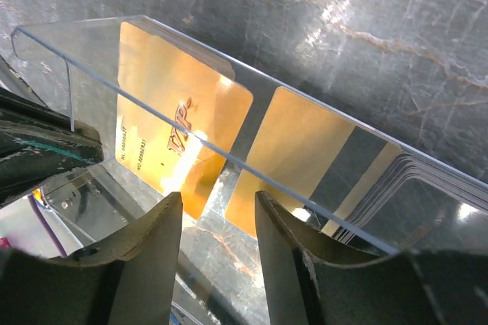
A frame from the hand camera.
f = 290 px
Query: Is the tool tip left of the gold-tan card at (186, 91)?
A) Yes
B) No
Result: B
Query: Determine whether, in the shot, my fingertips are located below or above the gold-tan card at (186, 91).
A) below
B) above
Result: A
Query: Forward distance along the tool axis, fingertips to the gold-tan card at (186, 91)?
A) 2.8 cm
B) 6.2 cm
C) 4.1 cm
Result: A
